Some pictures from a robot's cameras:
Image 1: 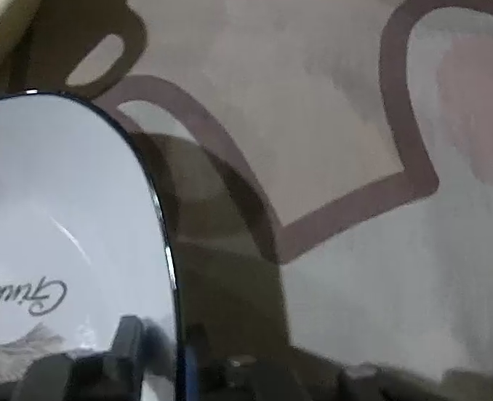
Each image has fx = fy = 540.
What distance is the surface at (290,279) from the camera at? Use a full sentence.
The depth of the surface at (290,279) is 19.3 centimeters.
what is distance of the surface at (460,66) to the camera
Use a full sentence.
The distance from the camera to the surface at (460,66) is 21.0 centimeters.
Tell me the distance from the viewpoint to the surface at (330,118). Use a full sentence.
The depth of the surface at (330,118) is 21.2 centimeters.
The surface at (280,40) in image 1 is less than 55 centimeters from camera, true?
Yes
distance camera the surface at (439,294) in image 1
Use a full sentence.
In camera coordinates, the surface at (439,294) in image 1 has a depth of 18.2 centimeters.
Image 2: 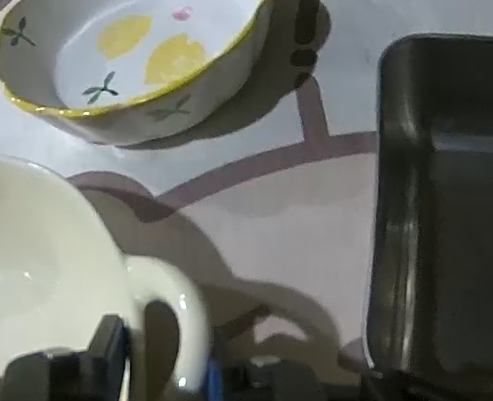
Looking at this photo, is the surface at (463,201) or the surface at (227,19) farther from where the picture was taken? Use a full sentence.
In this photo, of the surface at (463,201) and the surface at (227,19), the more distant one is the surface at (227,19).
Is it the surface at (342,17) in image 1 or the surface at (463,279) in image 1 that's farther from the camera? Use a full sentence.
Between the surface at (342,17) in image 1 and the surface at (463,279) in image 1, the one lying at greater depth is the surface at (342,17) in image 1.
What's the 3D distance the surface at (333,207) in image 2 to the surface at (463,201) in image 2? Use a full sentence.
Taking depth into account, the surface at (333,207) in image 2 and the surface at (463,201) in image 2 are 5.9 centimeters apart.
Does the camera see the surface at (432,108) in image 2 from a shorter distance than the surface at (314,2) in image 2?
Yes
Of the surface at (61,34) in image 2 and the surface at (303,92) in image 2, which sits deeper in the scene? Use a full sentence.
Between the surface at (61,34) in image 2 and the surface at (303,92) in image 2, the more distant from the lens is the surface at (61,34) in image 2.
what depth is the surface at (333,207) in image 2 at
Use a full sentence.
The range from the camera to the surface at (333,207) in image 2 is 23.6 centimeters.
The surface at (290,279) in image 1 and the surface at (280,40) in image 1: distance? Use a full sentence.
The real-world distance between the surface at (290,279) in image 1 and the surface at (280,40) in image 1 is approximately 10.4 centimeters.
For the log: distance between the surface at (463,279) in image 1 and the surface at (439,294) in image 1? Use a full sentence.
The distance separating the surface at (463,279) in image 1 and the surface at (439,294) in image 1 is roughly 1.1 centimeters.
